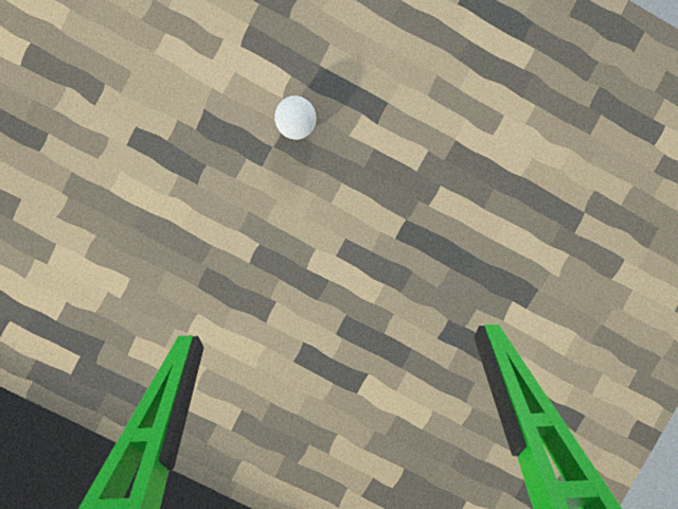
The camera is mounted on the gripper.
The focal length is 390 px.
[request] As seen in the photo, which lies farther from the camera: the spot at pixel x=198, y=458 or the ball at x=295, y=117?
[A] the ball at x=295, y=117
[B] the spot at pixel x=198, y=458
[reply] B
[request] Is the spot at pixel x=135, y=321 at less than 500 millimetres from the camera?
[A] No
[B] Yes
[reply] B
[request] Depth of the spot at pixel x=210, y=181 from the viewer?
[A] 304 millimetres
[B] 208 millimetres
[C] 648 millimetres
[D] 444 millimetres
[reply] A
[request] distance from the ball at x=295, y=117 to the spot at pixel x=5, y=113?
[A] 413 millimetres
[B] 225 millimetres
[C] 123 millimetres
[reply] B
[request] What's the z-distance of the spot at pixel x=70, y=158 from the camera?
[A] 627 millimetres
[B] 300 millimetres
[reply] B
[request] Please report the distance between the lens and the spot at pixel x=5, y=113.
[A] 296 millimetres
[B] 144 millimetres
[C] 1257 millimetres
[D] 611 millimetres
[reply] A
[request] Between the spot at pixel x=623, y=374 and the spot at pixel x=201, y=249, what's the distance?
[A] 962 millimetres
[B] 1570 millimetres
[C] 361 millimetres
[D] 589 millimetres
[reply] C
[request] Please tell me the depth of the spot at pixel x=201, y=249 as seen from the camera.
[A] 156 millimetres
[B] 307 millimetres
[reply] B
